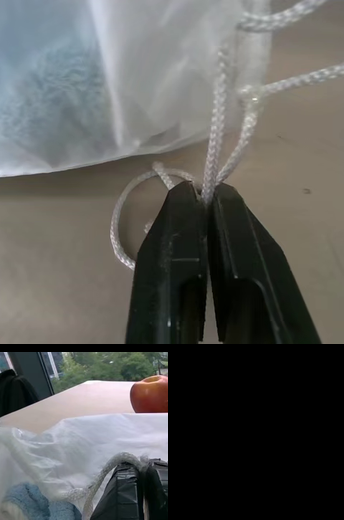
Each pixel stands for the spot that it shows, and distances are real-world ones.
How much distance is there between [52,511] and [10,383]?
2.858 ft

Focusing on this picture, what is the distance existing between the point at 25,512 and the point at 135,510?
149 mm

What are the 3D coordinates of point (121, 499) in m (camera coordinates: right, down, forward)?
(0.011, 0.018, 0.064)

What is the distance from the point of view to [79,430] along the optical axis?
235 millimetres

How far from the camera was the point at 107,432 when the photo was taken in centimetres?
23.2

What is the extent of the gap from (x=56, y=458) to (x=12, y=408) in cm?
81.5

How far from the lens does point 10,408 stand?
0.964 meters

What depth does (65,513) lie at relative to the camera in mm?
197

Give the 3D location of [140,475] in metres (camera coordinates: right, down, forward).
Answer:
(0.021, 0.015, 0.082)

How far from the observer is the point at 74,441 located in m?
0.219

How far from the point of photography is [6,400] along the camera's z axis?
98.4 cm

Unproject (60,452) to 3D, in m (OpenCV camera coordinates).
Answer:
(-0.020, 0.015, 0.203)

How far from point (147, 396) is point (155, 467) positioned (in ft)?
0.980

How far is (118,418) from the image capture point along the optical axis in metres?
0.245

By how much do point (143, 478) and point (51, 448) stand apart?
130 millimetres

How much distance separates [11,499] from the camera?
0.189 m

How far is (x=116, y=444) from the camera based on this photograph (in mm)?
216
